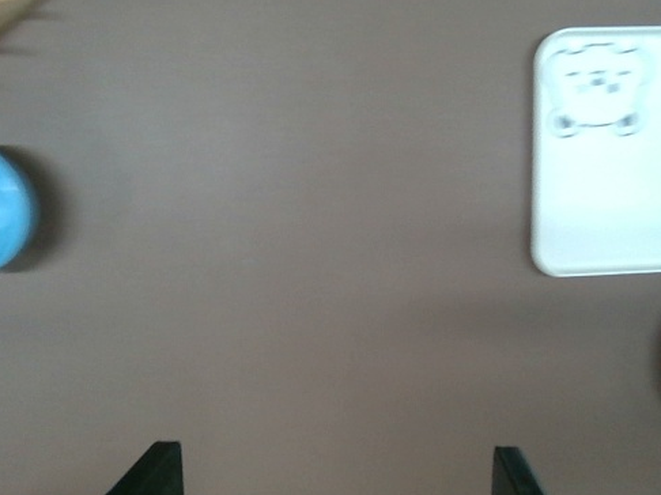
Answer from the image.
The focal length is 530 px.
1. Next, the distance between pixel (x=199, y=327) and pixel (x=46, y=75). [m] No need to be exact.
0.31 metres
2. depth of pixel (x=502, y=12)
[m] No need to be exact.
0.56 metres
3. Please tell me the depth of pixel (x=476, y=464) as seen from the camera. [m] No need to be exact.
0.62 metres
